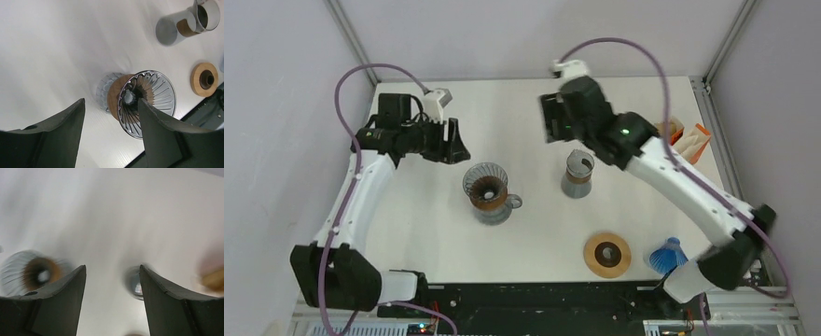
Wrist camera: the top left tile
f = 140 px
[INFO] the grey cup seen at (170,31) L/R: Right.
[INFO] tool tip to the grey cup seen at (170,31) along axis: 25 centimetres.
